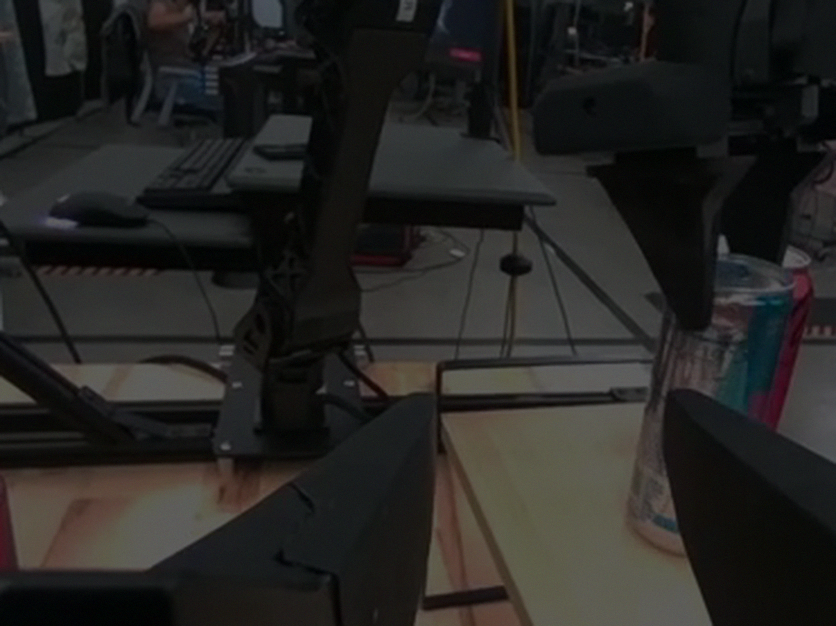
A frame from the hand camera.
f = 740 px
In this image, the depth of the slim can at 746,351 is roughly 31.4 centimetres.
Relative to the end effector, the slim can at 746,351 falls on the right.
